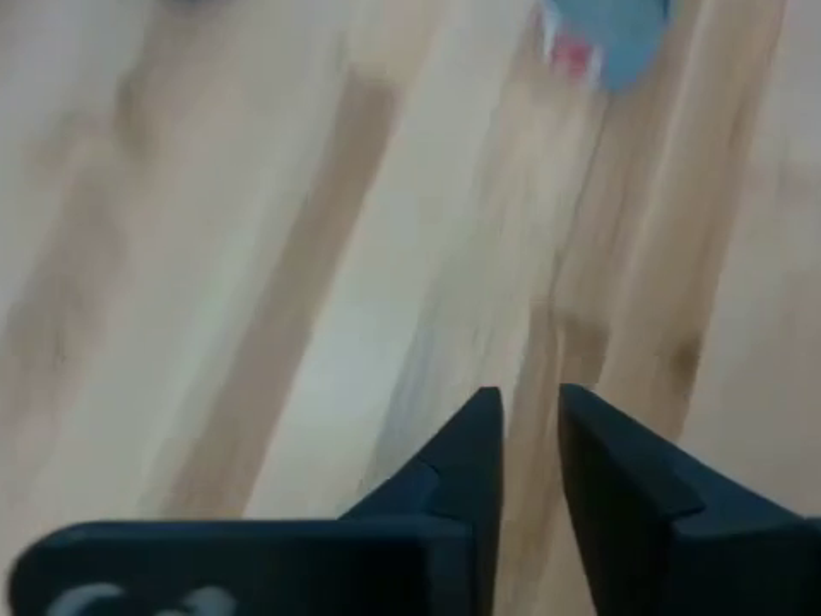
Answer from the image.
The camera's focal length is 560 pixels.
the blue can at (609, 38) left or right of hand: right
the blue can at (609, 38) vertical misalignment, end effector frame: 9 cm up
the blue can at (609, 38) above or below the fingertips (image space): above
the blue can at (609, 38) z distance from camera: 26 cm
